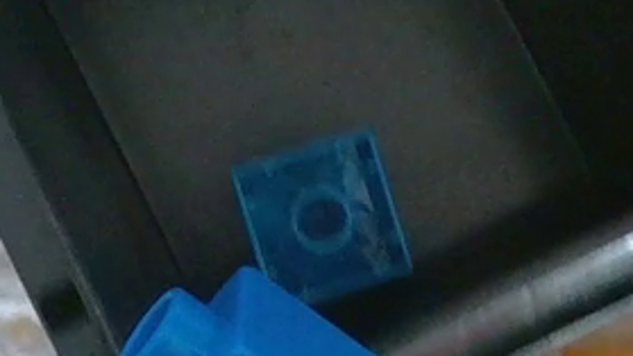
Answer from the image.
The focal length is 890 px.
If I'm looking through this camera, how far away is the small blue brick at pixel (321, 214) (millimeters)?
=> Approximately 194 millimeters.
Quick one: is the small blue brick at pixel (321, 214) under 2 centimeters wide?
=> No.
